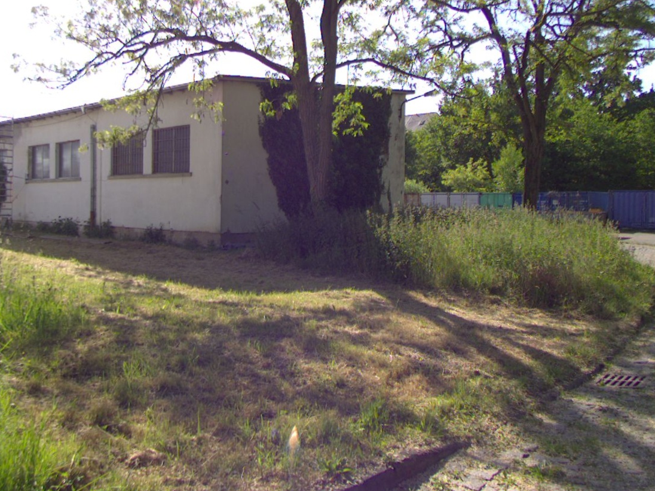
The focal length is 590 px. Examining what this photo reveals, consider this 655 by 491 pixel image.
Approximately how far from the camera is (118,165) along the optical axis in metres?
18.6

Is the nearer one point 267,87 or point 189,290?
point 189,290

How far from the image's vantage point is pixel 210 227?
15.9 metres

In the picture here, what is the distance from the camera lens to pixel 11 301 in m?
6.07

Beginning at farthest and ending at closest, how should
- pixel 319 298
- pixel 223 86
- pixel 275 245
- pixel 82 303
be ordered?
pixel 223 86 > pixel 275 245 > pixel 319 298 > pixel 82 303

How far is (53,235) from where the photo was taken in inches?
777

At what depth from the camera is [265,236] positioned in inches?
544

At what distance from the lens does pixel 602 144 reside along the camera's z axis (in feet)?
209

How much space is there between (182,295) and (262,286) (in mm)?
1776

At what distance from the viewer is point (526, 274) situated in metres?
10.0

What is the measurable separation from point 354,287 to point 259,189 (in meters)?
7.30

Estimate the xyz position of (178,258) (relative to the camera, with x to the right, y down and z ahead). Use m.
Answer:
(-3.59, 0.32, 13.99)

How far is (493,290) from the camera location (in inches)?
404

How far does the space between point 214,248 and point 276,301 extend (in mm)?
7865

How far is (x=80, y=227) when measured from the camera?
1990 centimetres

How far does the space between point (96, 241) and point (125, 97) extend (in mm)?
4610

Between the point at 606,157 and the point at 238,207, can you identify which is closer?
the point at 238,207

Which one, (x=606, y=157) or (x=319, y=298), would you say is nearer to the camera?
(x=319, y=298)

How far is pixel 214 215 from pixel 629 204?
114ft

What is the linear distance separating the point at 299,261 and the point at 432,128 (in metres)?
58.4

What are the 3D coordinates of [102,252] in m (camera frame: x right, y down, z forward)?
(-5.84, 0.20, 14.77)

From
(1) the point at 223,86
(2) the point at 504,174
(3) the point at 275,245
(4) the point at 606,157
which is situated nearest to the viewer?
(3) the point at 275,245

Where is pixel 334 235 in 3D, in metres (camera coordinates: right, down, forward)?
(0.13, -0.23, 12.96)
